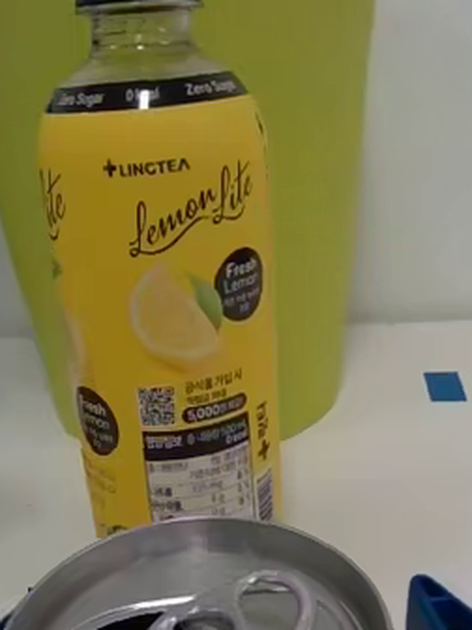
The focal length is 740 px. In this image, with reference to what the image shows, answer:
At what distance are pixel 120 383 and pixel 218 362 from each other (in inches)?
1.06

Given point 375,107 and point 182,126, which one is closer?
point 182,126

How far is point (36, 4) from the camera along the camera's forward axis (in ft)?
0.89

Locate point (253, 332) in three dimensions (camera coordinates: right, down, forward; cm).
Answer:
(0.5, 0.5, 20.3)

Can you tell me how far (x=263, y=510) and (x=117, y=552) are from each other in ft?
0.39

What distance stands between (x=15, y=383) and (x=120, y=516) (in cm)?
24.4

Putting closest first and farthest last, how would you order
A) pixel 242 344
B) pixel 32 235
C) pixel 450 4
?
pixel 242 344 → pixel 32 235 → pixel 450 4

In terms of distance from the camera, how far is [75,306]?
0.647 feet

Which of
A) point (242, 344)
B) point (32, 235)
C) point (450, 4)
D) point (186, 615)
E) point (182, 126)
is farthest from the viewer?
point (450, 4)

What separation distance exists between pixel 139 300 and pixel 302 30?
0.489ft

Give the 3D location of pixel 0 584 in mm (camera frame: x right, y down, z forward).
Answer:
(-87, 100, 263)

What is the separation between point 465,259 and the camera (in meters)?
0.49

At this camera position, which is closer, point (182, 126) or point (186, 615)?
point (186, 615)

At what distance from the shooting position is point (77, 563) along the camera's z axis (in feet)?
0.35

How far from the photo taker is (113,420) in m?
0.20

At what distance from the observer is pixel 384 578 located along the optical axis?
254 mm

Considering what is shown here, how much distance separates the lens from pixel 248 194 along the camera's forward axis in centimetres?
19.1

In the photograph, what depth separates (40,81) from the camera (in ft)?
0.93

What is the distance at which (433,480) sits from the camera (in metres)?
0.31

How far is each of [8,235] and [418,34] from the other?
26.3 centimetres

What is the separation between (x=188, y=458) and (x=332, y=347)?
0.18 m

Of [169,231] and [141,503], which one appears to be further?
[141,503]

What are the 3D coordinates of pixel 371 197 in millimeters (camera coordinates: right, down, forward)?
(86, -73, 476)
